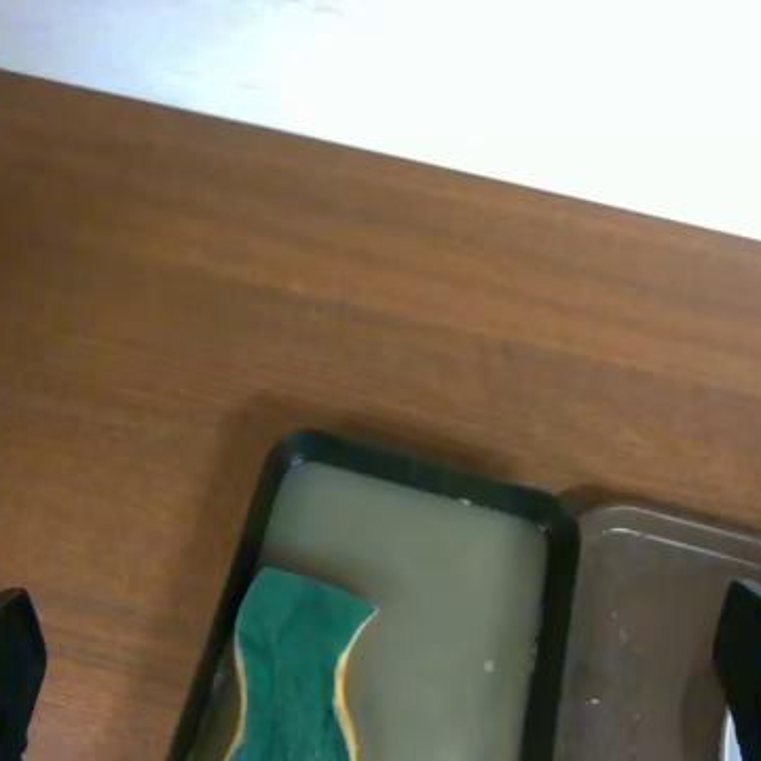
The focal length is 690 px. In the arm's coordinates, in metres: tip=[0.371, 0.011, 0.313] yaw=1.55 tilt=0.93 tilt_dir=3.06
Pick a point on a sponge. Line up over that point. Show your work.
Sponge: pixel (288, 666)
Where the gripper would land: (328, 703)
Error right in the image ≈ -0.022 m
Error up in the image ≈ 0.018 m
Image right, in the arm's axes = (cos(yaw), sin(yaw)) = (cos(1.55), sin(1.55)) = (0.021, 1.000)
Image up, in the arm's axes = (-sin(yaw), cos(yaw)) = (-1.000, 0.021)
Move = error right × image right + error up × image up = -0.022 × (0.021, 1.000) + 0.018 × (-1.000, 0.021) = (-0.018, -0.022) m
New position = tip + move = (0.371, 0.011) + (-0.018, -0.022) = (0.353, -0.011) m
Length of the move = √((-0.018)² + (-0.022)²) = 0.028 m
Already lined up (within 0.02 m)? 0.028 ≥ 0.02, so no
